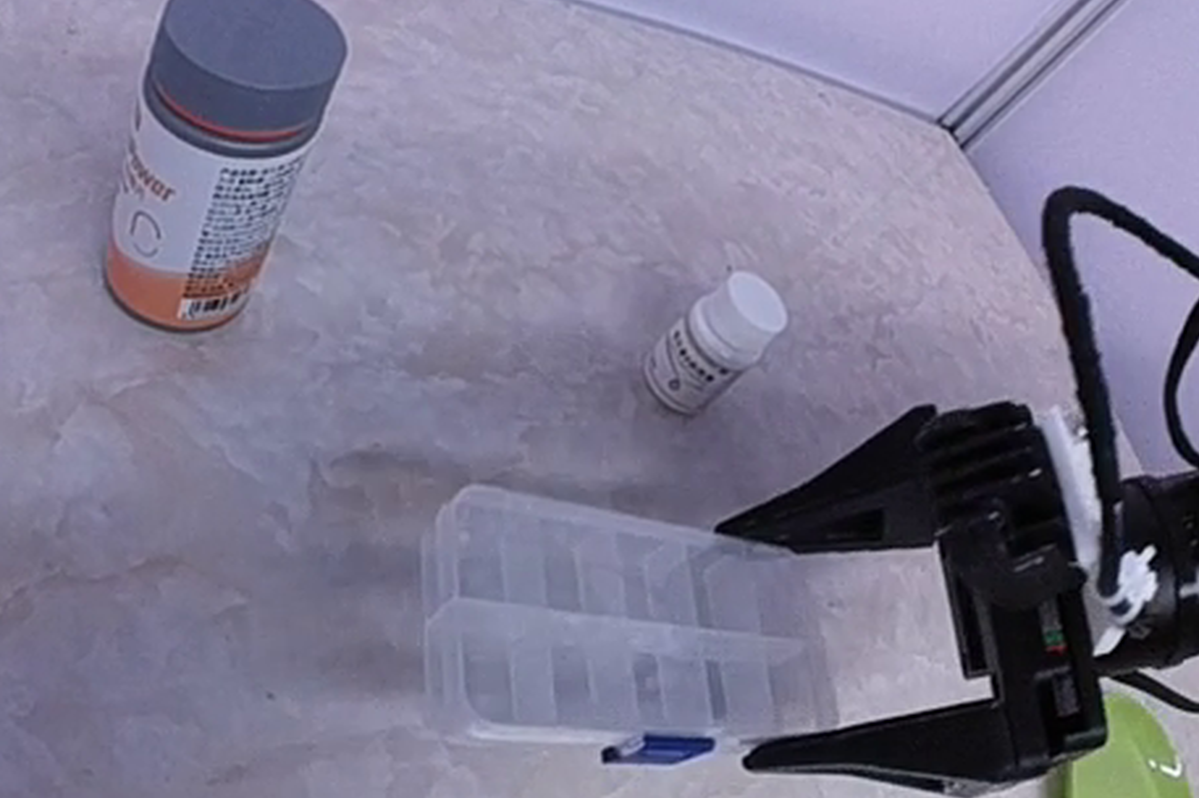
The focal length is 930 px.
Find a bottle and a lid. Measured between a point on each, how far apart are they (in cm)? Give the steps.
Bottle: at (730, 326), depth ≈ 34.0 cm
Lid: at (245, 56), depth ≈ 20.9 cm
Difference across the image ≈ 15.6 cm
Depth difference = 34.0 − 20.9 = 13.1 cm
Straight-line distance = √(difference across the image² + depth difference²) = √(15.6² + 13.1²) = 20.4 cm
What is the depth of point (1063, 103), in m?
0.696
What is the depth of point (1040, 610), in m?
0.219
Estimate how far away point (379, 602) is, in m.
0.280
